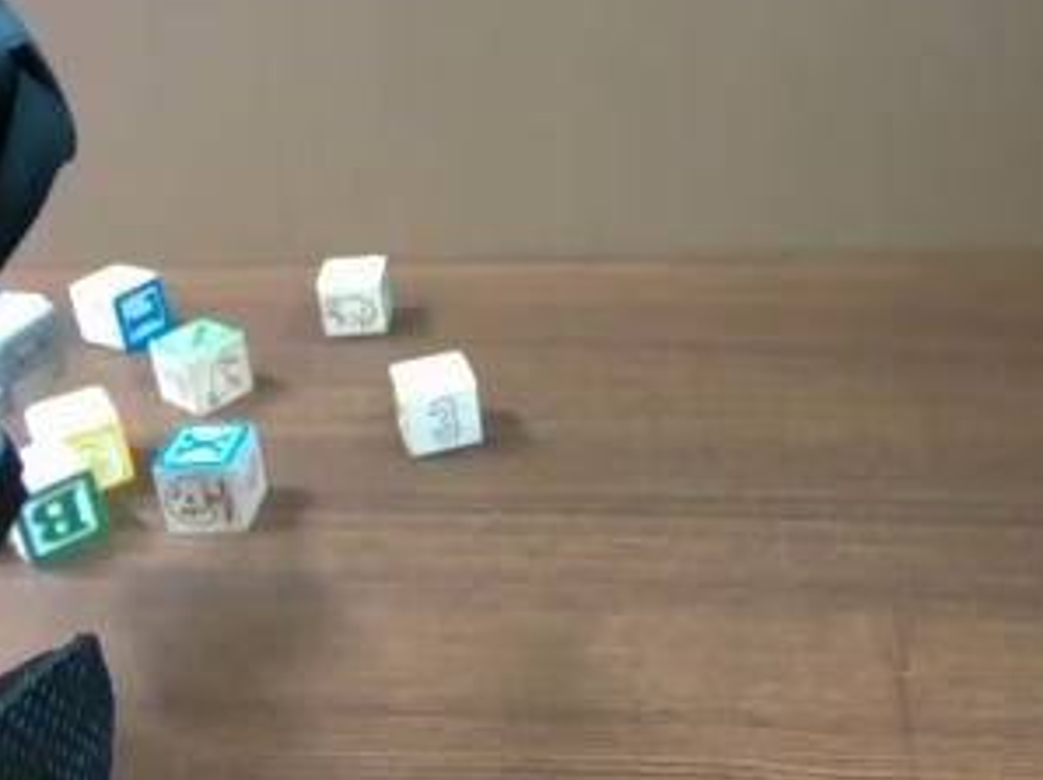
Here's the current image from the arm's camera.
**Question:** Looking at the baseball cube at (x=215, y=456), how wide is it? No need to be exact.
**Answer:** About 4 cm across.

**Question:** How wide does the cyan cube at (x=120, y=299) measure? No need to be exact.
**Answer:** I'd say 4 cm.

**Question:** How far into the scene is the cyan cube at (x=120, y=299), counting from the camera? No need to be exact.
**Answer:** I'd estimate 54 cm.

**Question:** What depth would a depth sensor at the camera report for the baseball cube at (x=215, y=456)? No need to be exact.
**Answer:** The camera is 41 cm from the baseball cube at (x=215, y=456).

